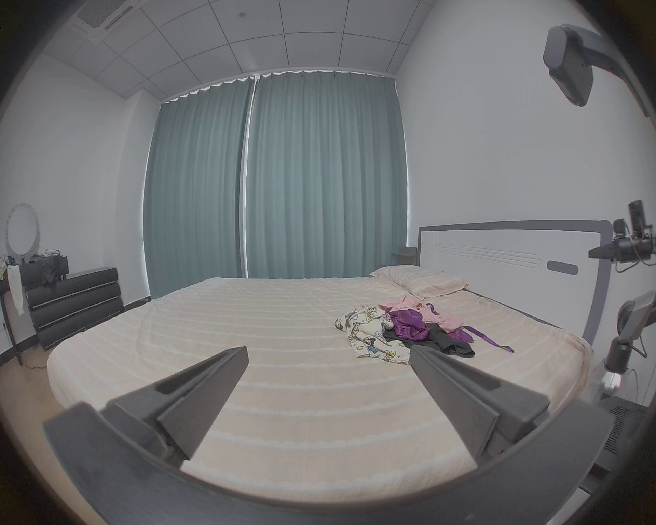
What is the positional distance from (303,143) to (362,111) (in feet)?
2.638

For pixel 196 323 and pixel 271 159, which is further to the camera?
pixel 271 159

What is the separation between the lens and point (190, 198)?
66.11 inches

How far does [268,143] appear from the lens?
1.652 m

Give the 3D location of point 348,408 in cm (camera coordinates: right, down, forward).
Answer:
(4.5, 30.9, 30.8)

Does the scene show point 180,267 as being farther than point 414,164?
Yes

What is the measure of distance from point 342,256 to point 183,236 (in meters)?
1.880

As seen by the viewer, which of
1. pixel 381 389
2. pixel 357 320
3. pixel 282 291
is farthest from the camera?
pixel 282 291

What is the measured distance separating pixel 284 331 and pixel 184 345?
0.371 meters

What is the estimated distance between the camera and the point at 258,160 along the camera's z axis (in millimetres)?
1672

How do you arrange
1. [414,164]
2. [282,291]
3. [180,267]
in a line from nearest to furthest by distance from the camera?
[282,291], [414,164], [180,267]

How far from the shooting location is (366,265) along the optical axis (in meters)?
1.932

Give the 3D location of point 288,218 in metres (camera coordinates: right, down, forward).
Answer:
(-0.406, -0.457, 1.779)

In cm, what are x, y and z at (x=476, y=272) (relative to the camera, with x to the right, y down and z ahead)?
(90.3, 6.3, 87.4)

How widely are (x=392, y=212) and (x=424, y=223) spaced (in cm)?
44.6

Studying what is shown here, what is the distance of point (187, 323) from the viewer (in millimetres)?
624

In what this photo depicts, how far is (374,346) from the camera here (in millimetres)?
505

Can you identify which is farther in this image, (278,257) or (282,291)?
(278,257)

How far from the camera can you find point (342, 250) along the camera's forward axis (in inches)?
73.10

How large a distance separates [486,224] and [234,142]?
2411 mm

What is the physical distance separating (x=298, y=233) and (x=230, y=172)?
1.042 meters

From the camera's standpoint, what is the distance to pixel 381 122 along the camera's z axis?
5.496ft

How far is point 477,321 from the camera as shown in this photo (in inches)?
24.27
